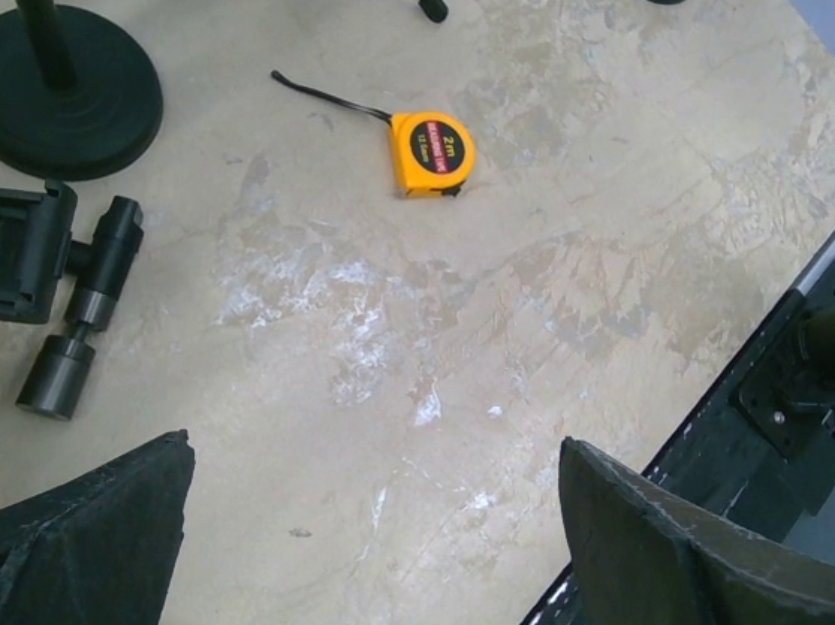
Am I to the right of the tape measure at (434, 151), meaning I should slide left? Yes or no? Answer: No.
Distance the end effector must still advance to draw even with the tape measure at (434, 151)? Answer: 0.308 m.
